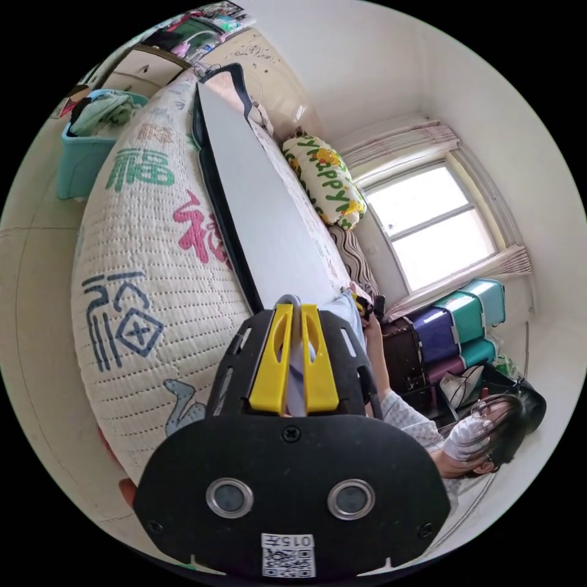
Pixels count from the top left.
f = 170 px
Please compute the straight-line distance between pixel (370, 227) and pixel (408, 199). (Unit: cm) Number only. 83.2
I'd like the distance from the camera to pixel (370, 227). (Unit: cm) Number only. 189.8
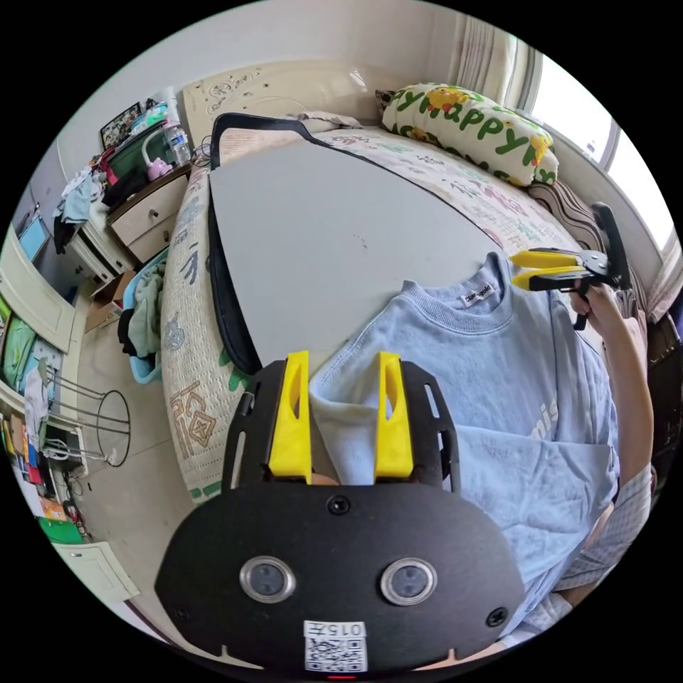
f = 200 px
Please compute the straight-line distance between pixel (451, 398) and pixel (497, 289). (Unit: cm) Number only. 18.8
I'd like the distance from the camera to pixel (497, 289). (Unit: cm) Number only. 23.4
